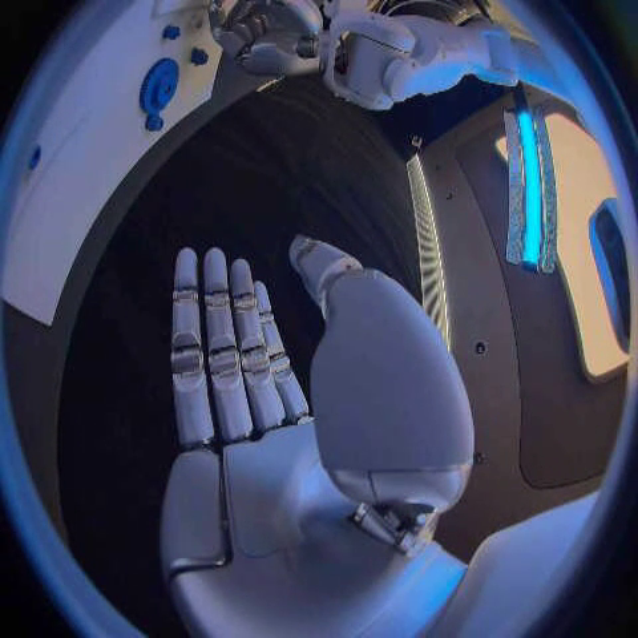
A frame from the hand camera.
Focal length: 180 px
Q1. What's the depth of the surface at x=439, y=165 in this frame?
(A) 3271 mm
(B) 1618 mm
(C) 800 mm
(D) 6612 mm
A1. (B) 1618 mm

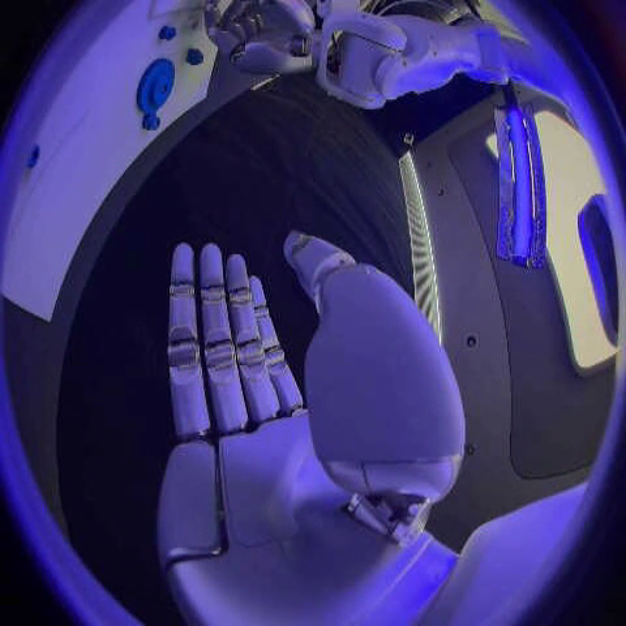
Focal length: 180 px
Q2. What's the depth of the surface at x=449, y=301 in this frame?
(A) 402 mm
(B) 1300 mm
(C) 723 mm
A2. (B) 1300 mm

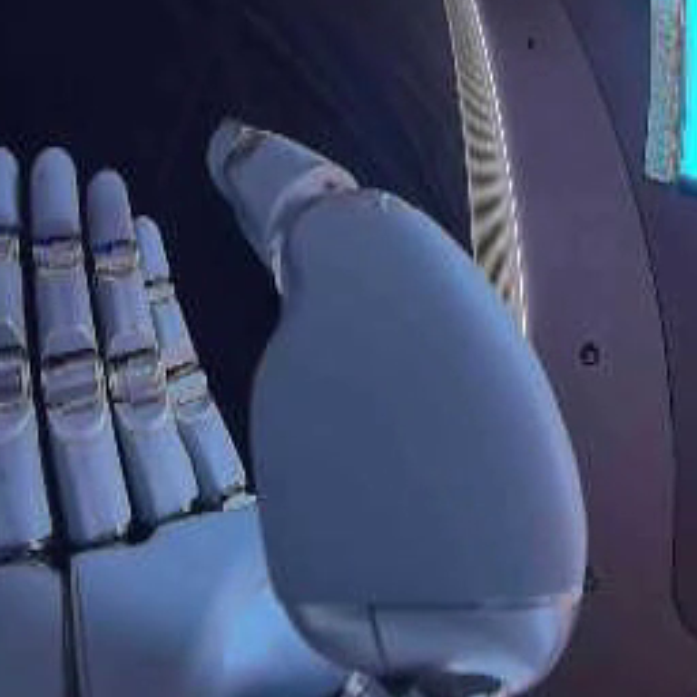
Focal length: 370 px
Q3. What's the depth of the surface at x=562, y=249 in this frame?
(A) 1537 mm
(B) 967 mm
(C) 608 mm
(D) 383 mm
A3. (A) 1537 mm

